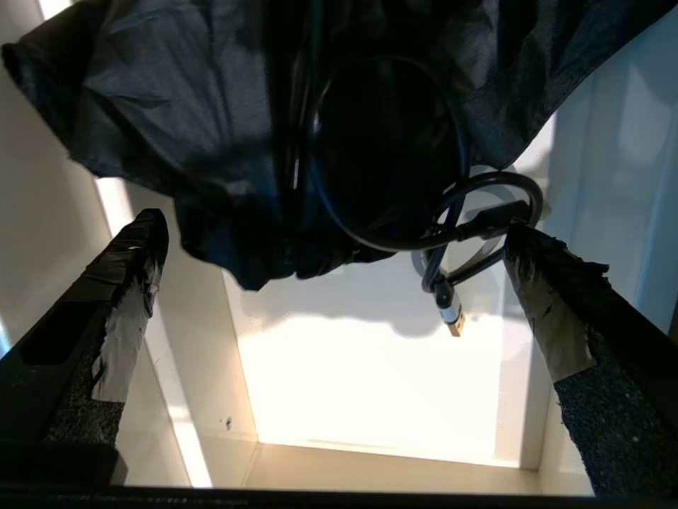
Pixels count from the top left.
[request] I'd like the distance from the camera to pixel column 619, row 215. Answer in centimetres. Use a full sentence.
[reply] Along the camera's viewing axis, pixel column 619, row 215 is 17.0 cm out.
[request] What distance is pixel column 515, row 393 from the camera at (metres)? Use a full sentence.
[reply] Relative to the camera, pixel column 515, row 393 sits at a depth of 0.264 m.
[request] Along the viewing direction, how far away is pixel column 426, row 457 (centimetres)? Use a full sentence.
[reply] The range from the camera to pixel column 426, row 457 is 29.4 cm.
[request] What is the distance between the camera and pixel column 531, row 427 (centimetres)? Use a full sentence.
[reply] Measured from the camera, pixel column 531, row 427 is 27.2 cm away.
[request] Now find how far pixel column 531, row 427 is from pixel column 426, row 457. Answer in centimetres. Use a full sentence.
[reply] In the real scene, pixel column 426, row 457 and pixel column 531, row 427 are separated by 6.6 cm, point to point.
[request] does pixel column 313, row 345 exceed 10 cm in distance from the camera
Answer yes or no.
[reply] Yes
